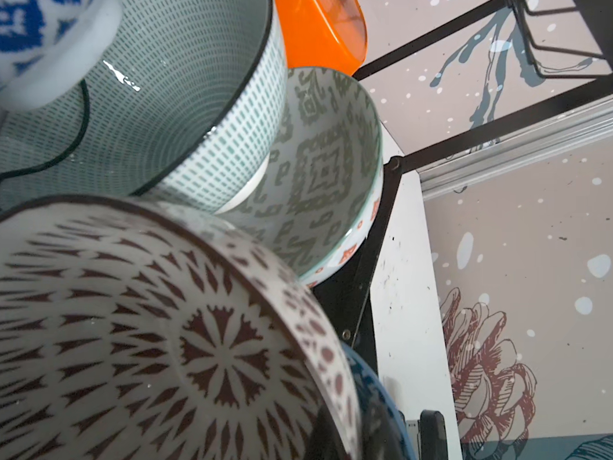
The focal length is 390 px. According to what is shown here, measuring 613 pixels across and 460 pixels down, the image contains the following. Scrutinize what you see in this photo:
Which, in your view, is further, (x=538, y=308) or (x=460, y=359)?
(x=460, y=359)

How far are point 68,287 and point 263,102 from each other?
7.5 centimetres

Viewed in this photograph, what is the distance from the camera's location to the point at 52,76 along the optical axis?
11.0 centimetres

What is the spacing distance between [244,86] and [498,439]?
618 millimetres

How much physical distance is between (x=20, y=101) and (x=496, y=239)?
2.219 ft

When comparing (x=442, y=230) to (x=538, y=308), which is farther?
(x=442, y=230)

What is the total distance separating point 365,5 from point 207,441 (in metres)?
0.494

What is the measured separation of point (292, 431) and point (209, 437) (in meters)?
0.031

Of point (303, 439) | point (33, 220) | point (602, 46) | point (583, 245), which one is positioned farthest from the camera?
point (583, 245)

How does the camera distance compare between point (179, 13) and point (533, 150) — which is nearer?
point (179, 13)

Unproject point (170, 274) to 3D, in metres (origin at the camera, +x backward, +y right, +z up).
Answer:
(-0.128, -0.041, -0.012)

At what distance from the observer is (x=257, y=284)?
0.251 feet

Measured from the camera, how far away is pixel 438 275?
696mm

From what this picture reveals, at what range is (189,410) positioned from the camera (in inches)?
5.59

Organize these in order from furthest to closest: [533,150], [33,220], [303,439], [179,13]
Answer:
[533,150], [179,13], [303,439], [33,220]

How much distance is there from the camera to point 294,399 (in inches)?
4.96

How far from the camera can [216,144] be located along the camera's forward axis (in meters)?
0.111

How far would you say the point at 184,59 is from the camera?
0.167m

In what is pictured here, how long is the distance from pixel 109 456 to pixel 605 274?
2.075 feet

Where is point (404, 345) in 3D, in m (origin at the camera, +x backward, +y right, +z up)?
(-0.447, 0.114, -0.122)

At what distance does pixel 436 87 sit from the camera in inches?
23.18

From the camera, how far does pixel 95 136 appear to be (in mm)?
169

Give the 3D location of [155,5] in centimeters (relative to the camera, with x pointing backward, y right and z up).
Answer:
(-16.6, -6.2, 8.9)
